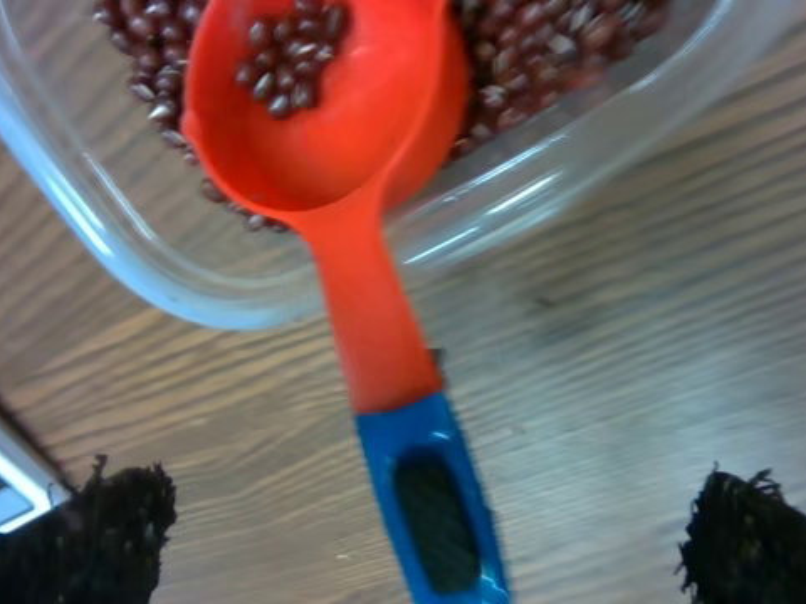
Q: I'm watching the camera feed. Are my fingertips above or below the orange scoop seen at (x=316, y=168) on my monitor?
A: below
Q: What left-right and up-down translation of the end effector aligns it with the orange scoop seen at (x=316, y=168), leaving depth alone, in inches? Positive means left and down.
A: 1.2, -1.8
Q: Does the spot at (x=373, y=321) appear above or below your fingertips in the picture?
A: above
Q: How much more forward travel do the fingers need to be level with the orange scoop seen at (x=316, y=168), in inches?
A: 2.4
